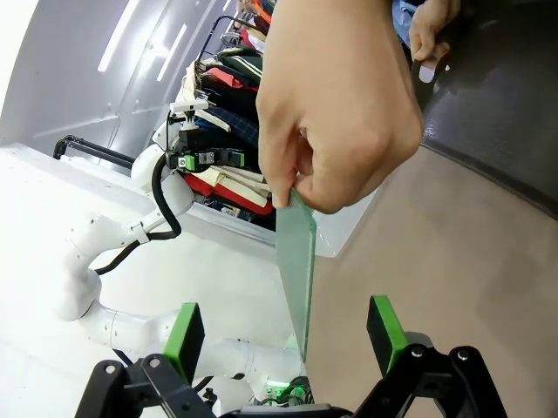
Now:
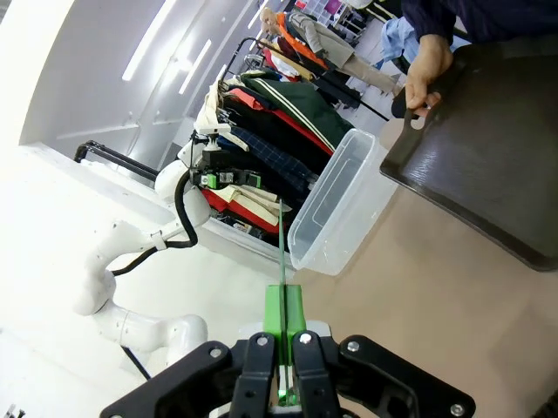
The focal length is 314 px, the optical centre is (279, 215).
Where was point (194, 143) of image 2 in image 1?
[169, 123]
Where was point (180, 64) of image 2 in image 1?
[156, 50]
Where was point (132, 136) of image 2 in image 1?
[113, 127]
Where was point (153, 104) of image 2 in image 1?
[132, 94]
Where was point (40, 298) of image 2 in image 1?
[32, 302]
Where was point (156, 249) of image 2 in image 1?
[138, 242]
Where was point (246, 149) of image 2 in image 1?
[228, 129]
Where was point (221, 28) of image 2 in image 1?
[196, 11]
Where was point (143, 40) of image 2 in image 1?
[116, 29]
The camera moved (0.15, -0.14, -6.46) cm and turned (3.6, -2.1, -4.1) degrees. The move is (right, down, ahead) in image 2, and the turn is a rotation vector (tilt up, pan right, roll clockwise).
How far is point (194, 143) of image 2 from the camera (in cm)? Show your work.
Match in image 1: (169, 123)
Lens distortion: too large to triangulate
Depth by eye ≈ 68.1 cm
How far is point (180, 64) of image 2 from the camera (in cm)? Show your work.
Match in image 1: (156, 50)
Lens distortion: too large to triangulate
Depth by eye ≈ 406.6 cm
